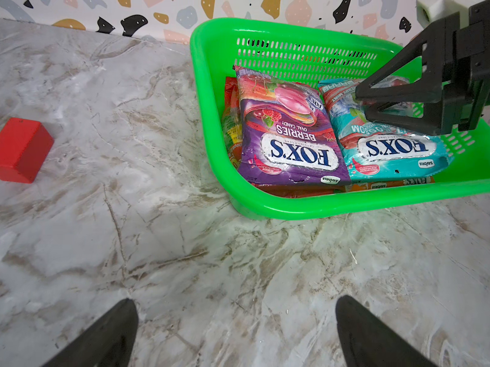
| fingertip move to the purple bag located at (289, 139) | Right 55 mm / up 36 mm / forward 152 mm |
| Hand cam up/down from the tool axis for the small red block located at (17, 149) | Up |
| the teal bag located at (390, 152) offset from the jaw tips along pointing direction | 166 mm |
